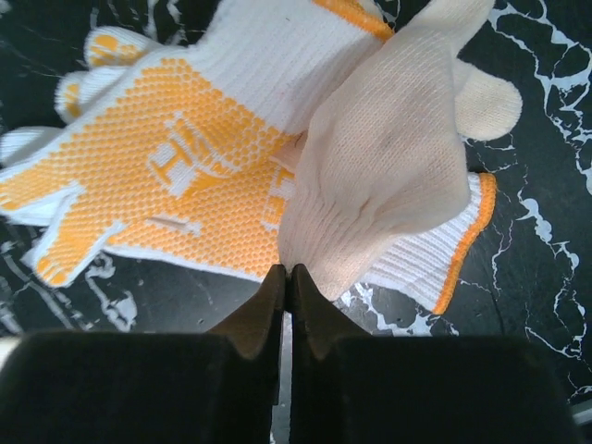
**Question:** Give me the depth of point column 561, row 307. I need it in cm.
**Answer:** 21.2

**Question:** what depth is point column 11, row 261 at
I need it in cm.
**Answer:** 22.6

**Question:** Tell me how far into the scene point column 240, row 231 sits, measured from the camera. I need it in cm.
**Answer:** 20.2

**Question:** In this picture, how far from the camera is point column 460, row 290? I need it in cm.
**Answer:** 21.2

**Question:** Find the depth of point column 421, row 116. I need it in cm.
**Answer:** 14.7

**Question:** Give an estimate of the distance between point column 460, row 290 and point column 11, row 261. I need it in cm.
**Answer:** 27.6

